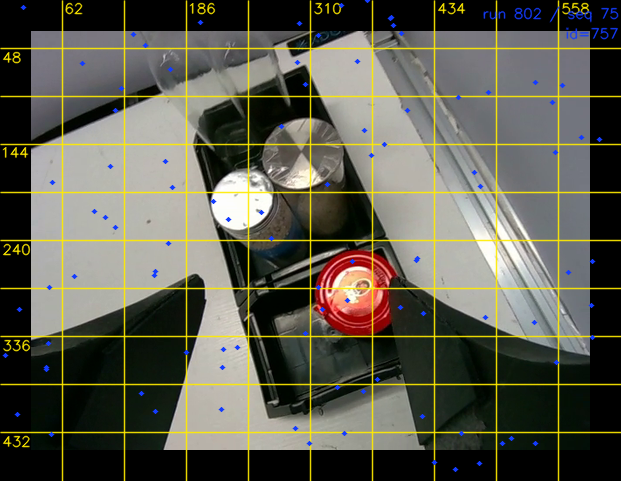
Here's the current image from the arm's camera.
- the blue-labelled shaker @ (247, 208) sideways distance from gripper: 4.8 cm to the left
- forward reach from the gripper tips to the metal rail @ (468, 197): 23.5 cm
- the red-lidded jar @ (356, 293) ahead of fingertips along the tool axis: 5.5 cm
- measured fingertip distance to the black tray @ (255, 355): 23.7 cm
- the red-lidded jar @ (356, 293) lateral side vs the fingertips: right
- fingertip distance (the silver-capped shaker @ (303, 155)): 16.5 cm
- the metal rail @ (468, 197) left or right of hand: right
